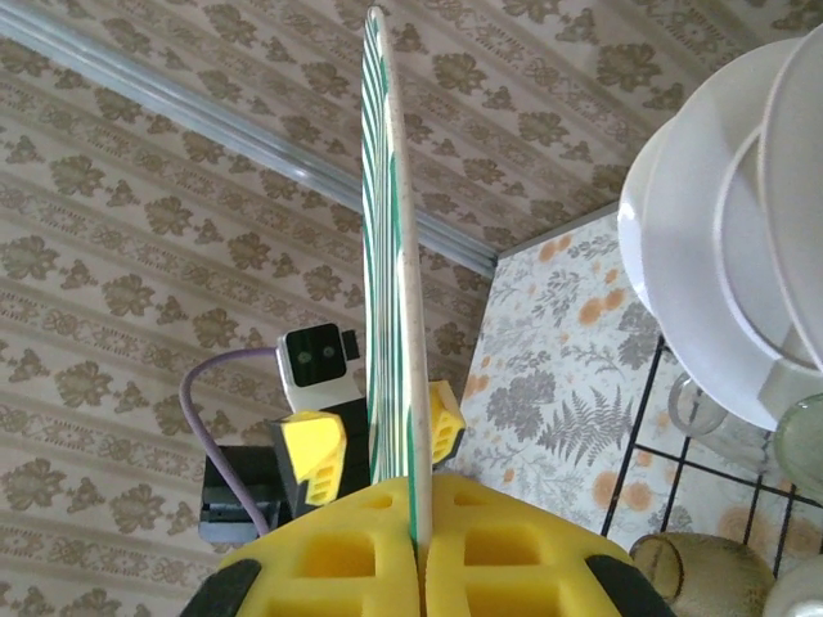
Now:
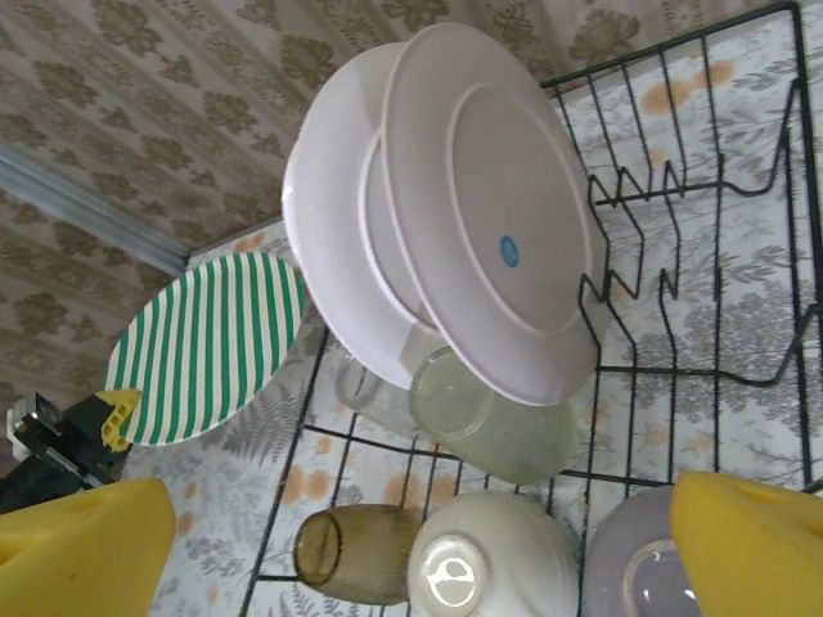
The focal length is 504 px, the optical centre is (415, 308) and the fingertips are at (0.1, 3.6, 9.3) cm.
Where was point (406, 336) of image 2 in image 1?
[767, 372]
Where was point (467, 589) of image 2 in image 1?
out of view
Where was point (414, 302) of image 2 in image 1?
[778, 337]
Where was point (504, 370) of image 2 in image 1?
out of view
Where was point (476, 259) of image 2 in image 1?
out of view
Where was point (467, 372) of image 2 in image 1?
out of view
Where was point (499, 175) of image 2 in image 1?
out of view
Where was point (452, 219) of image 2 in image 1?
out of view
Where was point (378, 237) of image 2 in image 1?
[736, 267]
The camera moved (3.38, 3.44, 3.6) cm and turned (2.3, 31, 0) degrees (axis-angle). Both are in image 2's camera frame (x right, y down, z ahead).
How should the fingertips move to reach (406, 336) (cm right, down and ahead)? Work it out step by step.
Match in image 1: (767, 372)
Lens distortion: too large to triangulate
Depth by eye ~ 33.0 cm
Right of the camera = (x - centre x) * depth / focal length = (406 - 415) * 33.0 / 504 = -0.6 cm
Down from the camera = (y - centre y) * depth / focal length = (336 - 308) * 33.0 / 504 = 1.8 cm
From the fingertips = (right, down, depth) - fingertips = (-0.6, 1.8, 33.0) - (0.1, 3.6, 9.3) = (-0.7, -1.8, 23.7) cm
Is that point where the fingertips would close? no
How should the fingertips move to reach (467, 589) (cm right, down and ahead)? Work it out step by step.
Match in image 1: out of view, so can't triangulate
Depth by eye ~ 29.1 cm
Right of the camera ~ 3.0 cm
Down from the camera ~ 16.4 cm
From the fingertips = (right, down, depth) - fingertips = (3.0, 16.4, 29.1) - (0.1, 3.6, 9.3) = (2.9, 12.8, 19.8) cm
Is that point where the fingertips would close? no
